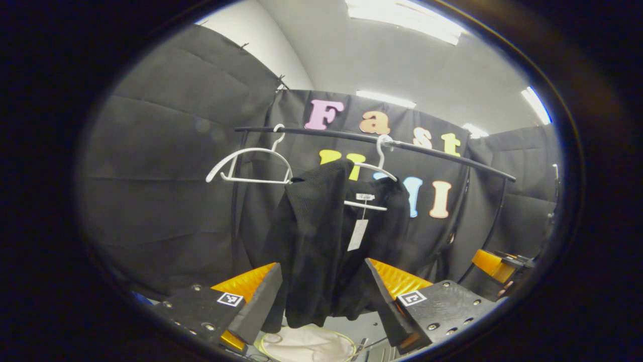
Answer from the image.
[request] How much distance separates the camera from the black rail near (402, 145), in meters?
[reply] 0.357 meters
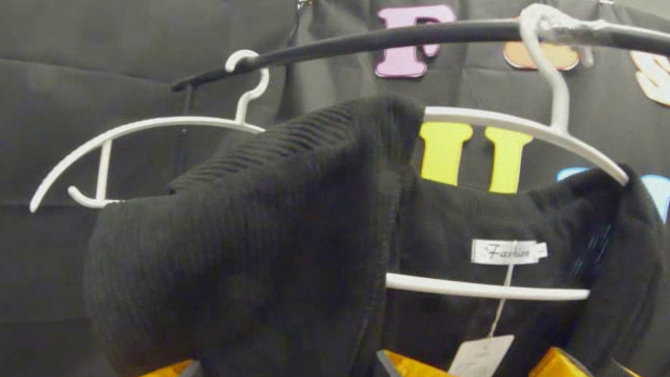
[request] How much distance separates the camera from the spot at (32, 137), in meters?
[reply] 0.579 meters
